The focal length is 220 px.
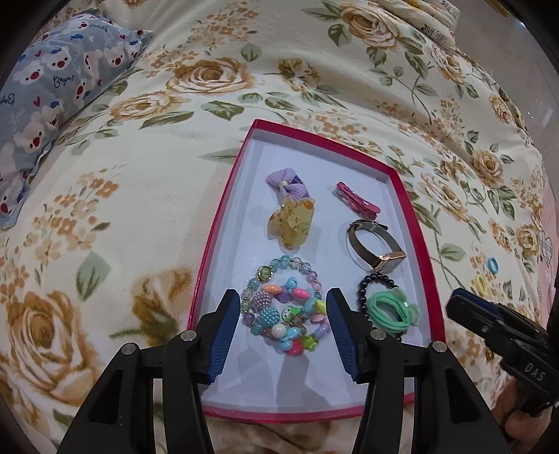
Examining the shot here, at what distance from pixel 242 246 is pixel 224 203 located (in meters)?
0.037

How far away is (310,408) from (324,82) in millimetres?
559

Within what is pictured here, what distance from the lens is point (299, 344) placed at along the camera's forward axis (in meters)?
0.140

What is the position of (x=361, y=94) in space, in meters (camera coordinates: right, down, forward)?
(0.187, -0.348, 0.408)

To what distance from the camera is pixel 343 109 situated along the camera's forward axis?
0.403 m

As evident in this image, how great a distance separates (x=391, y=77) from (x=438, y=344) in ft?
1.892

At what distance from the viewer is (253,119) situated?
0.314 metres

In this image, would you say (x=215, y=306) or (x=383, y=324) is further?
(x=383, y=324)

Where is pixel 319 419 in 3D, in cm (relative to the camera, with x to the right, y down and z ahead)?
(2.2, 10.8, 9.4)

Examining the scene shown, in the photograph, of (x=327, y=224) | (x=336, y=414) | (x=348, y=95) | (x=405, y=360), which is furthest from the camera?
(x=348, y=95)

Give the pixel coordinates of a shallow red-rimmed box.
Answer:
(224,224)

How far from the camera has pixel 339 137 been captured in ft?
1.131

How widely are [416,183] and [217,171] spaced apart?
1.087 feet

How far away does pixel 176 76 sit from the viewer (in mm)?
321

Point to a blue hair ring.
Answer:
(493,265)

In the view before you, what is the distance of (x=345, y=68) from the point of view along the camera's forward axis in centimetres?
36.2

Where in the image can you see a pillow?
[52,91]

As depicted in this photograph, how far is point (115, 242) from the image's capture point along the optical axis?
0.520 ft

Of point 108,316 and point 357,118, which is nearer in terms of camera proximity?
point 108,316

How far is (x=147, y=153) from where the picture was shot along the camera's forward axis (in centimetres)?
22.4

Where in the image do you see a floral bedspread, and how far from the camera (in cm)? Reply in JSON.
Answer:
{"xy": [122, 210], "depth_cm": 17.6}
